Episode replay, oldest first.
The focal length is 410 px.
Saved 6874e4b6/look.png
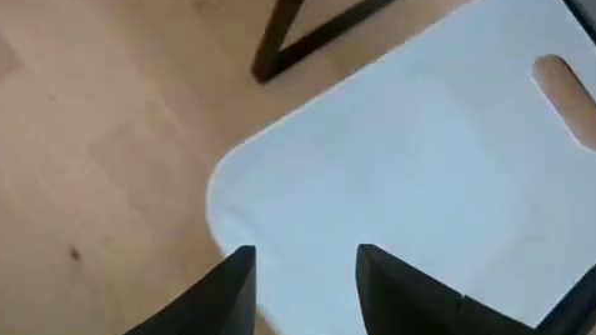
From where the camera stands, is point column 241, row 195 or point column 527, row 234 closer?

Point column 241, row 195 is closest.

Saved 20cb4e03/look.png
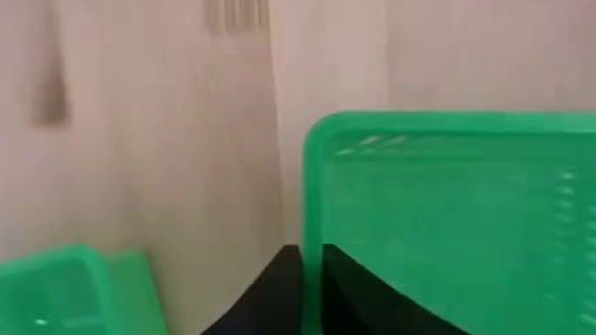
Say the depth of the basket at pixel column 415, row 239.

Maybe 6.5 in.

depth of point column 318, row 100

7.0 in, roughly.

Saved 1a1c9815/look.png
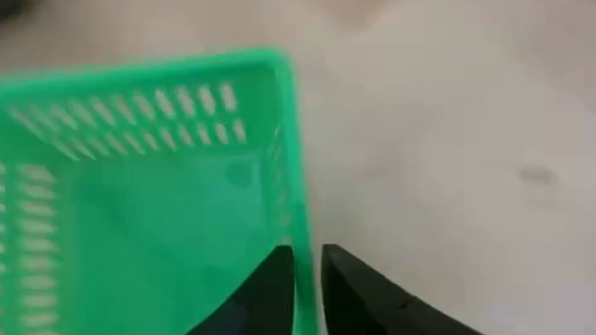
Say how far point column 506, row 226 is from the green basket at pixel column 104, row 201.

Estimated: 6.5 in.

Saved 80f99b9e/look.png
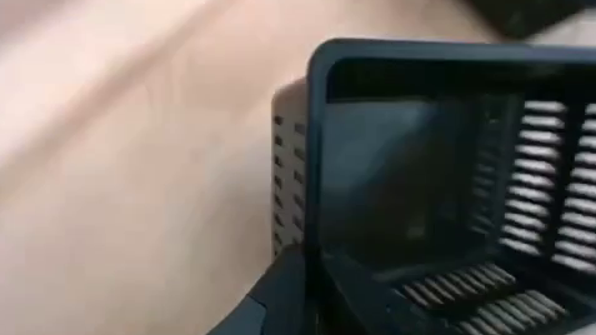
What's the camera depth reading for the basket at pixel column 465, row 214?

The basket at pixel column 465, row 214 sits about 7.5 in away.

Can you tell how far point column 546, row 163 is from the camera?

Roughly 7.0 in.

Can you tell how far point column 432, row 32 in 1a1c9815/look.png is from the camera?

Approximately 7.0 in.

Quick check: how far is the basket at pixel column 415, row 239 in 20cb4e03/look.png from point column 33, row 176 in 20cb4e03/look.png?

7.2 in or so.

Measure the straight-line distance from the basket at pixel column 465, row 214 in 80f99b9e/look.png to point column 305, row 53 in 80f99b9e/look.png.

About 4.6 in apart.

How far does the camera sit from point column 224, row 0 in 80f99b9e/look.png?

It's about 8.5 in away.

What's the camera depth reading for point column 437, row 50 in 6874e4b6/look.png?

It's roughly 10.0 in from the lens.

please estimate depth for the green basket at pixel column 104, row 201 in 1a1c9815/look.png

Estimated at 6.6 in.

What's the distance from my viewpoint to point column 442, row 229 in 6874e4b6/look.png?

9.3 in or so.

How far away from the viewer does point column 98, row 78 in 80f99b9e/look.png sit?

Looks like 6.8 in.

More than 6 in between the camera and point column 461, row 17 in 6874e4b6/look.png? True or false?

true

